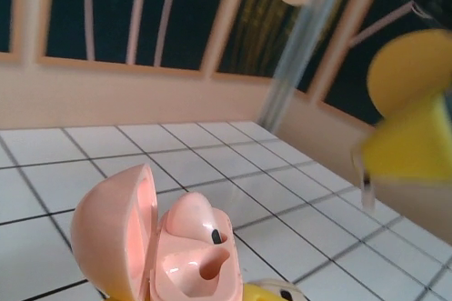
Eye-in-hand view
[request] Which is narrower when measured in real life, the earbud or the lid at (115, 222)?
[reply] the earbud
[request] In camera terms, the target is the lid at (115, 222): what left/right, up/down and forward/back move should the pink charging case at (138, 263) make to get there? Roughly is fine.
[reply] left 0.00 metres; up 0.01 metres; back 0.01 metres
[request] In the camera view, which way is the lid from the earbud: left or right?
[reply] left
